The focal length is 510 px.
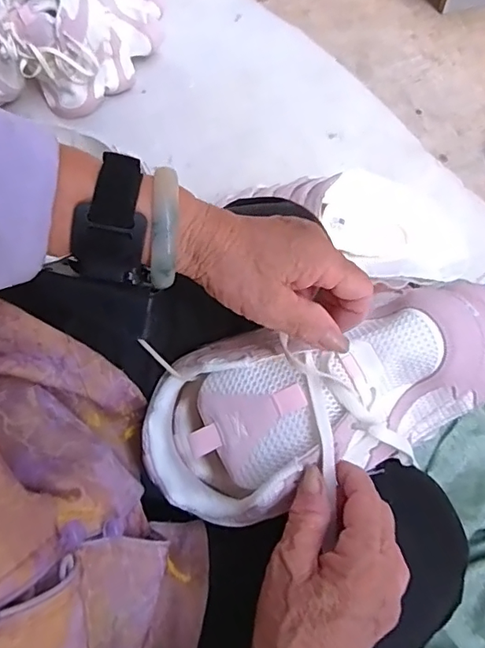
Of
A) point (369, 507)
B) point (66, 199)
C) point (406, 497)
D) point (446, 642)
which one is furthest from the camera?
point (446, 642)

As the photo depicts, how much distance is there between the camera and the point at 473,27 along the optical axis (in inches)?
35.46

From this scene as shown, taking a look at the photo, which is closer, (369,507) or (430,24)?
(369,507)

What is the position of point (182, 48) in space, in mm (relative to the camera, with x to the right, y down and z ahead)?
(-112, -514, 876)

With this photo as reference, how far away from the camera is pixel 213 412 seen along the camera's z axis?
0.35 metres

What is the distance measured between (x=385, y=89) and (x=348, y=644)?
0.85 meters

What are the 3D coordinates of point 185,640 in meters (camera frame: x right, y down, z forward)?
(-0.035, 0.187, 0.338)

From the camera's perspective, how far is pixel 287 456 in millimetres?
339

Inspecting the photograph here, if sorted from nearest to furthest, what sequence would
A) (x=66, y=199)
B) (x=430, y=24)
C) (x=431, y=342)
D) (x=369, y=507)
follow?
(x=66, y=199), (x=369, y=507), (x=431, y=342), (x=430, y=24)

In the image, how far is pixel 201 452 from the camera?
352 mm

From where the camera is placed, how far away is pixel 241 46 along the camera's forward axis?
886mm

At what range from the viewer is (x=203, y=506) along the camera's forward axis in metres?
0.36

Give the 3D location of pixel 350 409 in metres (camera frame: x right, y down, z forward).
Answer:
(0.070, 0.051, 0.337)

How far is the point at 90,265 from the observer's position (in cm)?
27.9

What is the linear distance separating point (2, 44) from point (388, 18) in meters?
0.69

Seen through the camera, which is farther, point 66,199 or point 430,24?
point 430,24

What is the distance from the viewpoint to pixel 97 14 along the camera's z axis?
770 mm

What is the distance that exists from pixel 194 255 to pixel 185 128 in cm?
69.6

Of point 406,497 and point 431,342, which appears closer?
point 431,342

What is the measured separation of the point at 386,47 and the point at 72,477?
0.91 m

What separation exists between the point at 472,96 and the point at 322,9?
1.079 feet

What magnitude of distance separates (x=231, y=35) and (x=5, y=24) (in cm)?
39.3

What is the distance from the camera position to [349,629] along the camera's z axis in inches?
10.66
